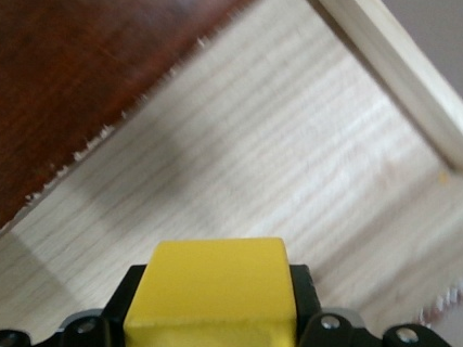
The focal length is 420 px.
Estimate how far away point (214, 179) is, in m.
0.26
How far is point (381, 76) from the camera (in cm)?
25.3
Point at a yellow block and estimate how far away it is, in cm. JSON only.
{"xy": [211, 319], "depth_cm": 11.8}
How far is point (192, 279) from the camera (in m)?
0.14
